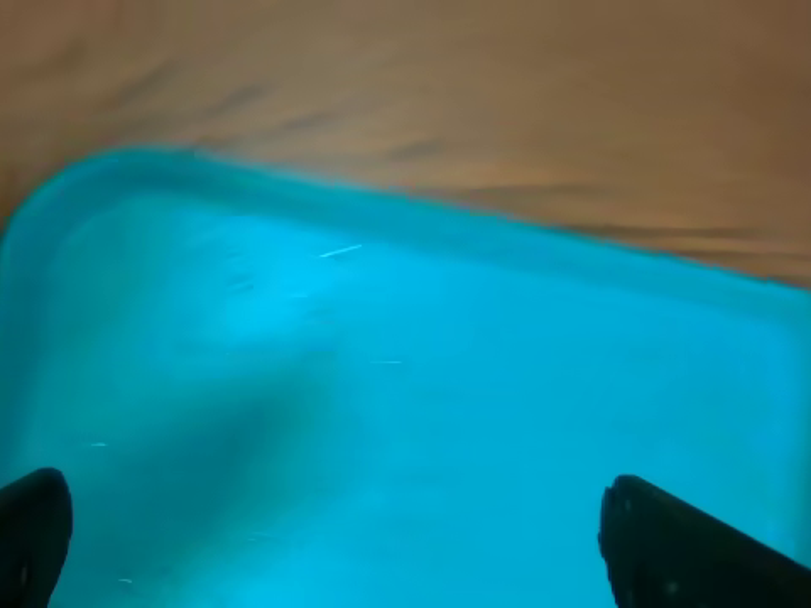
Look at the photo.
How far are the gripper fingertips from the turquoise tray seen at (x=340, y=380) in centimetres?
13.1
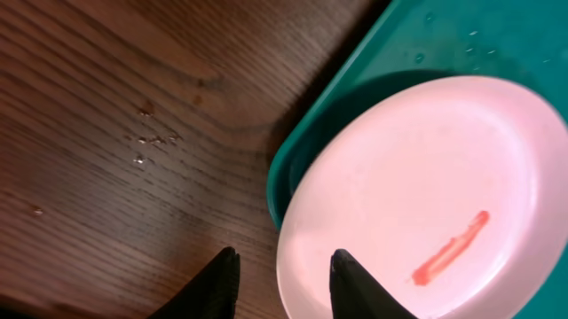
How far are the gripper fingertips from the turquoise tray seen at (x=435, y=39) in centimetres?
13.5
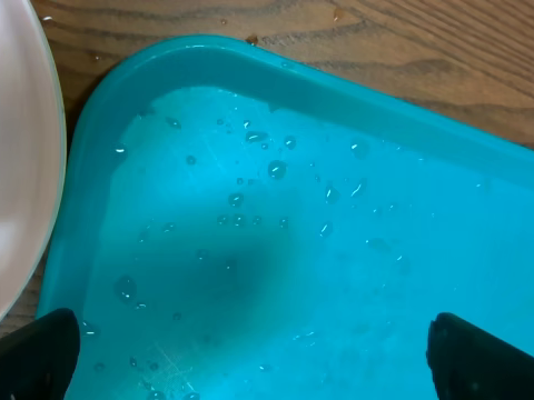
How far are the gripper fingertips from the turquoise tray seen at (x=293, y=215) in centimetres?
7.9
